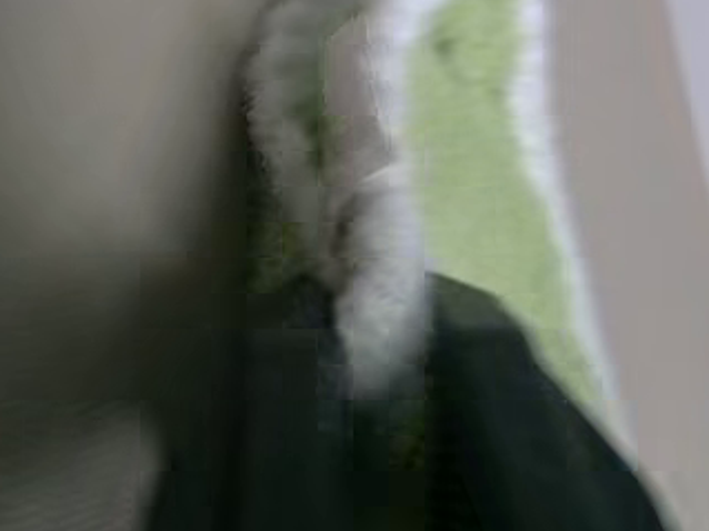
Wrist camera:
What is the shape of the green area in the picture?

A long, slightly curved strip

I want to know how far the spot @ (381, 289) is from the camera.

8.0 centimeters

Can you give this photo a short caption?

Blurry close-up of gripper and soft material

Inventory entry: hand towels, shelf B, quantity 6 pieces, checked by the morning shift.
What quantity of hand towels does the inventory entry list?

6 pieces

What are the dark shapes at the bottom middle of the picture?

They look like the dark jaws of the gripper.

